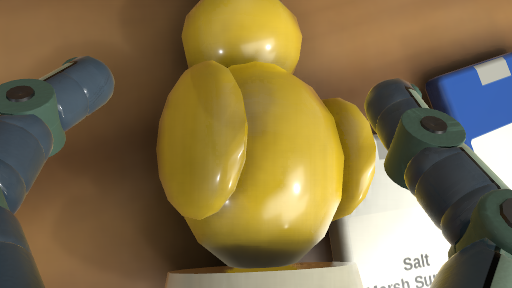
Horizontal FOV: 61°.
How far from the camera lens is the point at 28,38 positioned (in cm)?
13.8

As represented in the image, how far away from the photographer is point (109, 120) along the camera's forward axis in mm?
142

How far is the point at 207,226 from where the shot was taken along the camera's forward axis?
0.369 feet

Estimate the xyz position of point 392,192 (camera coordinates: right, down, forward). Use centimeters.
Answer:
(5.0, 1.8, 15.9)

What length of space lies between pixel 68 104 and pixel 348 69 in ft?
0.40

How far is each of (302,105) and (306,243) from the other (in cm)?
3.7

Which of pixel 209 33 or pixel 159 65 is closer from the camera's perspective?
pixel 209 33

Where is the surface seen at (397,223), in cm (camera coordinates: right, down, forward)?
(5.1, 2.9, 15.7)

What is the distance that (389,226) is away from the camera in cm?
15.6

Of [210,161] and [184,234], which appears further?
[184,234]

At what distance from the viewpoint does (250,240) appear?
0.359ft

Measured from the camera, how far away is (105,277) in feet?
0.44

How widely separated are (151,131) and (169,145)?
3.8 centimetres

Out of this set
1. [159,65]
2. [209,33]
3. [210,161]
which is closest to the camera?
[210,161]

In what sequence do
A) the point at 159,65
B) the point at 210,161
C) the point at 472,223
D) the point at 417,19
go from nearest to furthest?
1. the point at 472,223
2. the point at 210,161
3. the point at 159,65
4. the point at 417,19

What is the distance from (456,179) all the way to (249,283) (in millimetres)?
51

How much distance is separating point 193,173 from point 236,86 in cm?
2.3

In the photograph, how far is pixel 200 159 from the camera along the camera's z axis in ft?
0.33

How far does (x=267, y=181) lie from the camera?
0.11 meters

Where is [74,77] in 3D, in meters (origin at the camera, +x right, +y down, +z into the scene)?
(-0.034, -0.012, 0.081)

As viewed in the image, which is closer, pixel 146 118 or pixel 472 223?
pixel 472 223

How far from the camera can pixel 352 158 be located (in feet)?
0.43

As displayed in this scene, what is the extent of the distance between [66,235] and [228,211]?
0.06 metres
